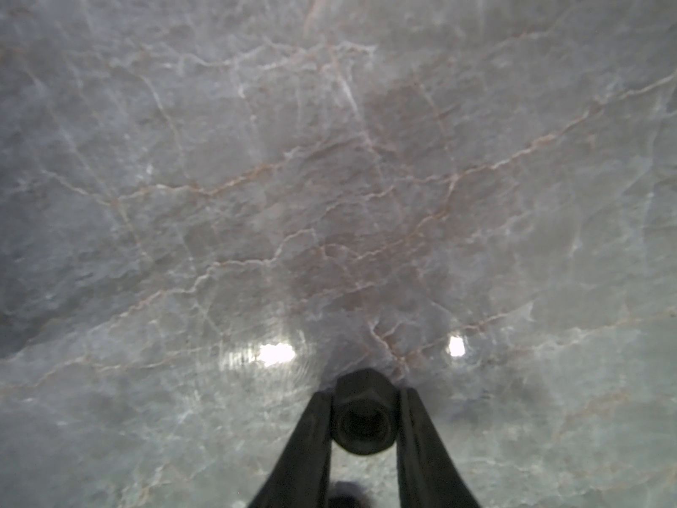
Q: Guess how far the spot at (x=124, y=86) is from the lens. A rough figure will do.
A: 8 centimeters.
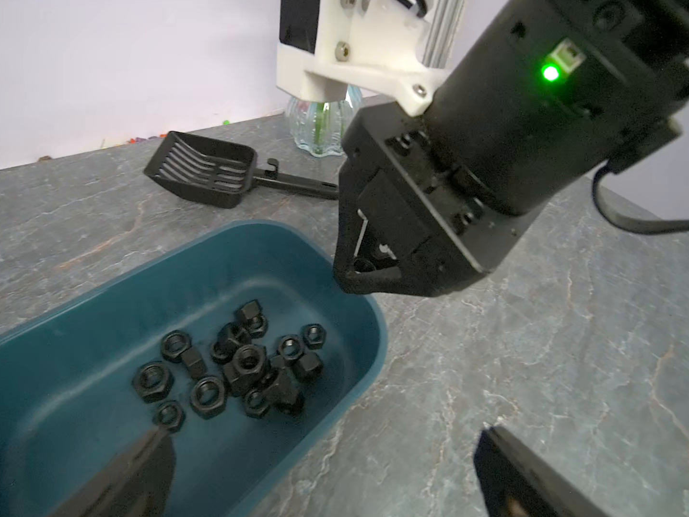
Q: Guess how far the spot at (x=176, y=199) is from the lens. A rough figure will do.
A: 37 centimeters.
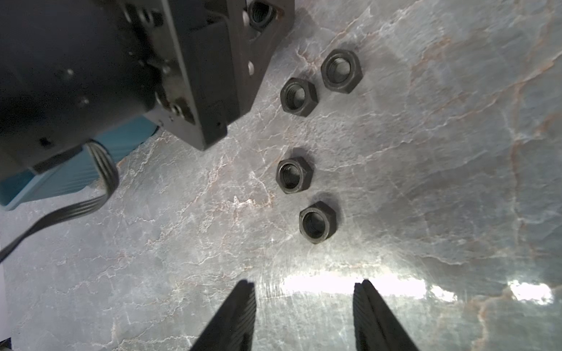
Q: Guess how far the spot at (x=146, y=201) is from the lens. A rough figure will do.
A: 25 centimeters.
